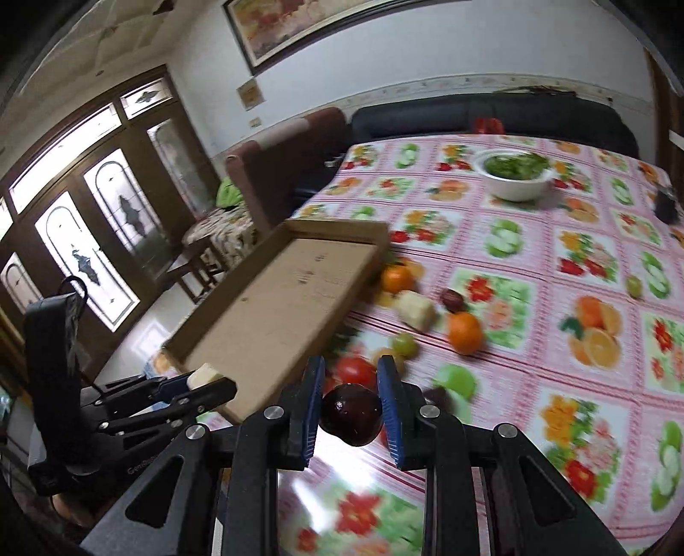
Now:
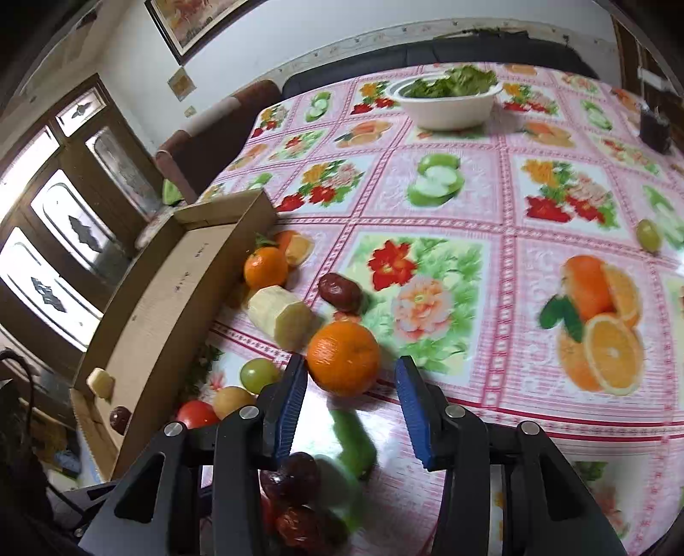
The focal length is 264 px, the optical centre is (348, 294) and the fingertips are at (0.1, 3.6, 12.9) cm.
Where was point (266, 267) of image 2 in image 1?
[402, 279]
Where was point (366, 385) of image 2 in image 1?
[473, 350]
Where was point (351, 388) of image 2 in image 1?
[469, 346]
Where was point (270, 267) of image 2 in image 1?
[405, 279]
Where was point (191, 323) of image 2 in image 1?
[340, 308]
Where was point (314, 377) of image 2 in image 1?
[450, 339]
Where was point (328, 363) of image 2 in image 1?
[461, 332]
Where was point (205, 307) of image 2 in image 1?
[350, 299]
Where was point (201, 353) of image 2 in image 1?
[338, 331]
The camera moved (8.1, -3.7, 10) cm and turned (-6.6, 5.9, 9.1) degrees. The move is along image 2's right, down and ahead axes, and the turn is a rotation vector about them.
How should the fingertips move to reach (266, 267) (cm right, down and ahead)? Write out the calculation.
In image 1: (402, 279)
Lens distortion: small
Corrected for the turn = (402, 279) rotated by (6.6, -5.9, -9.1) degrees = (369, 242)
Disparity in x = 369 - 266 = 103 px
Pixels from centre = 369 - 348 = 21 px
Depth = (focal length * move right - pixels from centre * move ahead) / disparity = (264 * 8.1 - 21 * 10) / 103 = (2138.4 - 210) / 103 = 1928.4 / 103 = 18.7 cm
Right of the camera ~ -6.1 cm
Down from the camera ~ -1.9 cm
Offset = (right, down, depth) - fingertips = (-6.1, -1.9, 18.7) - (0.1, 3.6, 12.9) = (-6.2, -5.5, 5.8) cm
Is that point where the fingertips would close? no
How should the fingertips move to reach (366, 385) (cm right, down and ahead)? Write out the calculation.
In image 1: (473, 350)
Lens distortion: large, but it has little effect on this depth
Corrected for the turn = (473, 350) rotated by (6.6, -5.9, -9.1) degrees = (444, 300)
Disparity in y = 300 - 385 = -85 px
Pixels from centre = 300 - 294 = 6 px
Depth = (focal length * move down - pixels from centre * move ahead) / disparity = (264 * (-3.7) - 6 * 10) / (-85) = (-976.8 - 60) / (-85) = -1036.8 / (-85) = 12.2 cm
Right of the camera ~ 0.9 cm
Down from the camera ~ 4.4 cm
Offset = (right, down, depth) - fingertips = (0.9, 4.4, 12.2) - (0.1, 3.6, 12.9) = (0.8, 0.8, -0.7) cm
Is that point where the fingertips would close? yes
